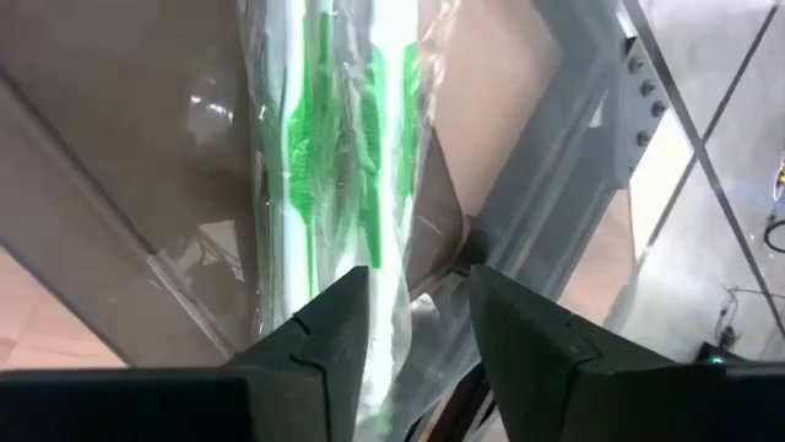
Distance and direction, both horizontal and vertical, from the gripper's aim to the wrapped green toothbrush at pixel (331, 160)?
2.8 cm to the left; 3.1 cm up.
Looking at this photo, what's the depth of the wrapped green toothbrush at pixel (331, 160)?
11.5 cm.
